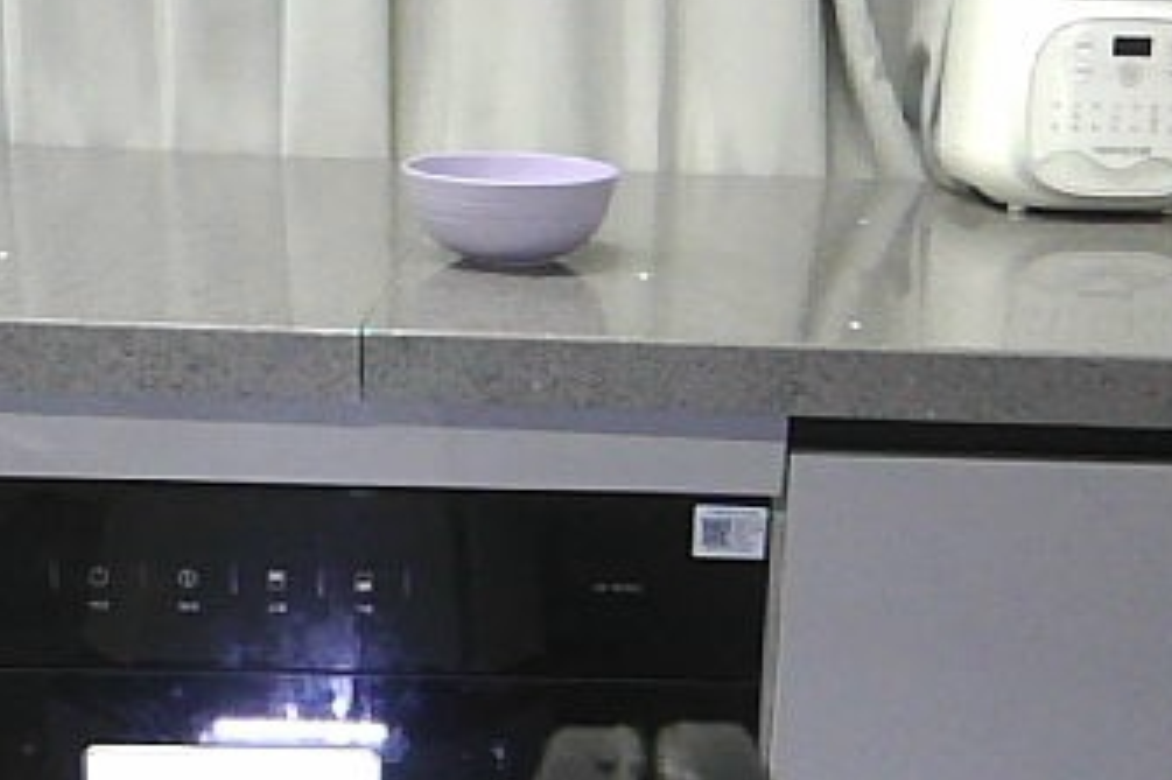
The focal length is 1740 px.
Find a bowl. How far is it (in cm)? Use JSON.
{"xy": [491, 204], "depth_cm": 102.3}
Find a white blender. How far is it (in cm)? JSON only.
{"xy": [1082, 75], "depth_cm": 129.5}
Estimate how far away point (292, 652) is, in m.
0.965
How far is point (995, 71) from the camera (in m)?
1.334
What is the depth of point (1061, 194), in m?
1.328
